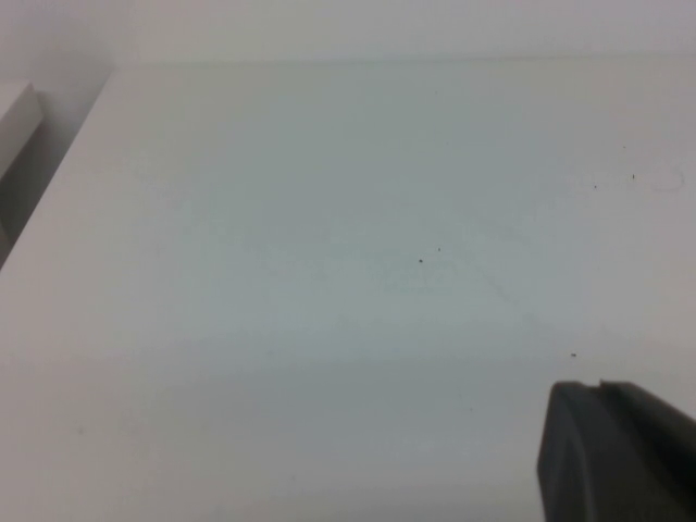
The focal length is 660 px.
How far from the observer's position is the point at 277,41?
23.68 inches

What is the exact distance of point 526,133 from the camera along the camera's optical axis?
0.50m

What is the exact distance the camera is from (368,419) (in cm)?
30.2

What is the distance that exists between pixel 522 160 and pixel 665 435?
39.2 cm

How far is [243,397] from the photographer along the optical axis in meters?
0.32

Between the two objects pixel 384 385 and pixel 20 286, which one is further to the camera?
pixel 20 286

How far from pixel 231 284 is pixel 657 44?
45.2 cm

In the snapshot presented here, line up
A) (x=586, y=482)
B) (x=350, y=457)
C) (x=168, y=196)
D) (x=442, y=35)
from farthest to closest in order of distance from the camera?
(x=442, y=35)
(x=168, y=196)
(x=350, y=457)
(x=586, y=482)

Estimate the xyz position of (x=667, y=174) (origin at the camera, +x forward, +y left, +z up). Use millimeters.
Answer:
(442, -210, 62)

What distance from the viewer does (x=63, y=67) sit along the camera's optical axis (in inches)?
24.50

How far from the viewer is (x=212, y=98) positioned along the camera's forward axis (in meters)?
0.57

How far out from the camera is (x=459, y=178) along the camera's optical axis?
45.3 centimetres

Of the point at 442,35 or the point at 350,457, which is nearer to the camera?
the point at 350,457

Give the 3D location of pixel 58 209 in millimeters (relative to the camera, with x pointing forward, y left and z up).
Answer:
(450, 197, 39)

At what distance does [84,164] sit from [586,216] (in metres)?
0.36

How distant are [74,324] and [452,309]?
0.672 ft

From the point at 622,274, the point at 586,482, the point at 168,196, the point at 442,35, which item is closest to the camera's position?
the point at 586,482

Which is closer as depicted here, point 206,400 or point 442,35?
point 206,400

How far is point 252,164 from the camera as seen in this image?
483 mm

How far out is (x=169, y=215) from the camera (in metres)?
0.44

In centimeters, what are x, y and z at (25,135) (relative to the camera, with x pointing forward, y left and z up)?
(60.1, 29.2, 11.9)

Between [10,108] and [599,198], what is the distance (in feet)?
1.60
